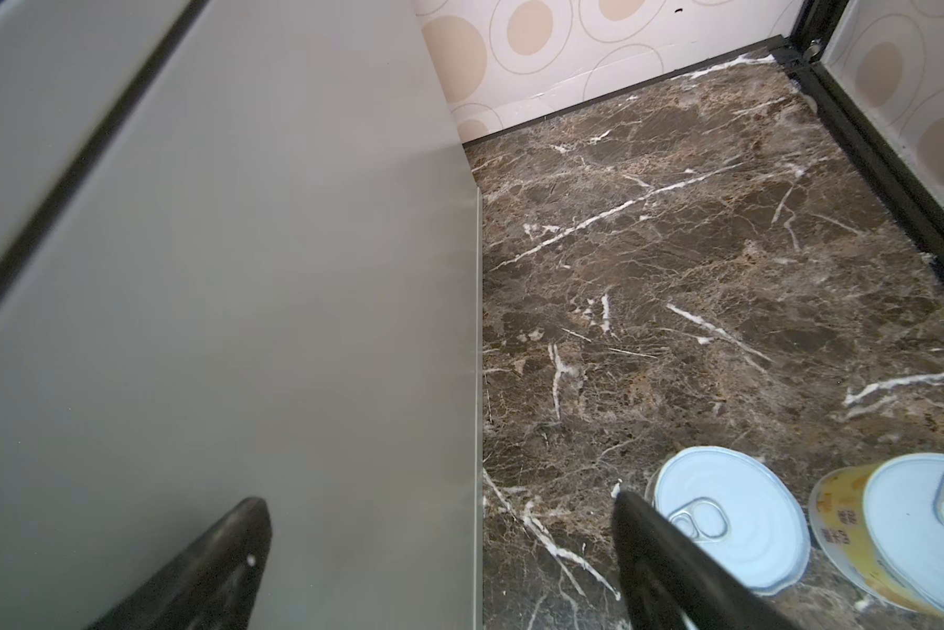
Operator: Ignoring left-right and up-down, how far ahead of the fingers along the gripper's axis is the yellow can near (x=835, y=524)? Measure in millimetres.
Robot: 75 mm
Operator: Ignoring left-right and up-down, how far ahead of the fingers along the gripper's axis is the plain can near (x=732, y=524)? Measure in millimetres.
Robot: 72 mm
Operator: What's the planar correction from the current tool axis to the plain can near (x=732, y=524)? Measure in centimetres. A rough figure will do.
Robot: right: 18 cm, down: 11 cm
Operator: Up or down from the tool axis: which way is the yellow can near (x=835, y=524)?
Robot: down
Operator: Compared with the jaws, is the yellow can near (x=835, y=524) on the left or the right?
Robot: right
